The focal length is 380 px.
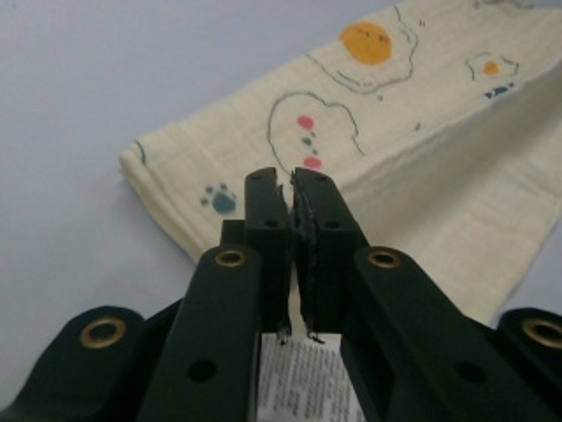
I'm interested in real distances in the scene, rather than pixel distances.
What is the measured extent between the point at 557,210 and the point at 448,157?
5.6 cm

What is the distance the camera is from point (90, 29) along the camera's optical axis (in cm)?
23.6

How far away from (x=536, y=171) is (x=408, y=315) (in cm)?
18.1

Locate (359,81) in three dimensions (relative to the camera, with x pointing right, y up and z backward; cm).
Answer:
(4.5, 7.5, -22.4)

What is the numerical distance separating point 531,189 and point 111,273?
0.198 m

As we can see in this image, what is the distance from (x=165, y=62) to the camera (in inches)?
8.78

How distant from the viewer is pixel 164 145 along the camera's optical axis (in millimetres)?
169

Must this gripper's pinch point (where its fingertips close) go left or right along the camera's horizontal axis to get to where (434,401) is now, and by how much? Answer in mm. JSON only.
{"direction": "right", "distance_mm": 21}

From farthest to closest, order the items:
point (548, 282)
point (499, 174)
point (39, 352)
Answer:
1. point (499, 174)
2. point (548, 282)
3. point (39, 352)

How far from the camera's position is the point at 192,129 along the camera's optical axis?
0.179 meters

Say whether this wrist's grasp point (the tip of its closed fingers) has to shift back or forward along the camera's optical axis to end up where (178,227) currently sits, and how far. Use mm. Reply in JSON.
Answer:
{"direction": "forward", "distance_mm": 45}

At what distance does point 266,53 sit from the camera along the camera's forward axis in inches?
9.31

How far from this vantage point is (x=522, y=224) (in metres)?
0.179

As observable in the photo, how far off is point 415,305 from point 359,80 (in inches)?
7.34

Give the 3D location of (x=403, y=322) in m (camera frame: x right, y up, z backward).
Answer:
(0.019, -0.017, -0.060)

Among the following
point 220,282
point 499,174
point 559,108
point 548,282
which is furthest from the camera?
point 559,108

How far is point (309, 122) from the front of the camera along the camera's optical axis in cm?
19.6

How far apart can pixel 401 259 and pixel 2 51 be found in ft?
0.838

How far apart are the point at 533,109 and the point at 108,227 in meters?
0.240

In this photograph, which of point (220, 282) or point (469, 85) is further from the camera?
point (469, 85)

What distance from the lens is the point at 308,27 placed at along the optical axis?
0.847 feet

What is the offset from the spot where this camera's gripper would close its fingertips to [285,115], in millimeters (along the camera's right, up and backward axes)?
(3, 44, -87)

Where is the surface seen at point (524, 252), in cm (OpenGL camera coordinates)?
(10.5, -1.8, -17.1)

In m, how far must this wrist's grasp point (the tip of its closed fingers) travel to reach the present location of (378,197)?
0.075

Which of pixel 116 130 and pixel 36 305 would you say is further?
pixel 116 130

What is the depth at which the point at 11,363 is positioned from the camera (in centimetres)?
12.3

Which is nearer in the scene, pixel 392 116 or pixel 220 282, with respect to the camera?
pixel 220 282
